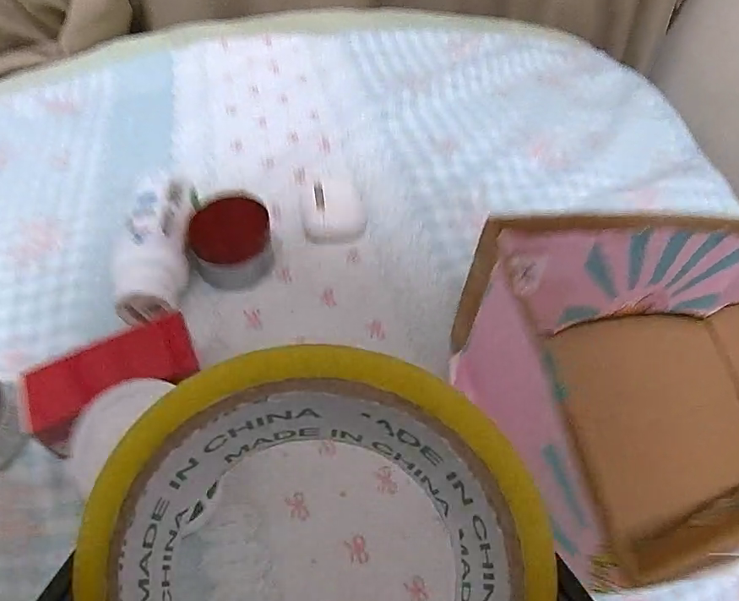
Input: Which sits in front relative to the camera, the yellow tape roll located at 109,513 or pixel 566,357?
Output: the yellow tape roll located at 109,513
Input: what is distance between the point located at 334,209 and the yellow tape roll located at 109,513
Output: 303 millimeters
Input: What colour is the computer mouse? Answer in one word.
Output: White
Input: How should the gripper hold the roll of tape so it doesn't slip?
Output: Grip the ring firmly and keep it level.
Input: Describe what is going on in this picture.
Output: A roll of tape is held close to the camera above a table covered with a soft patterned cloth. An open cardboard box with a pink and teal design sits on the right. Several small items, including a white computer mouse and a red block-like object, are spread across the middle and left.
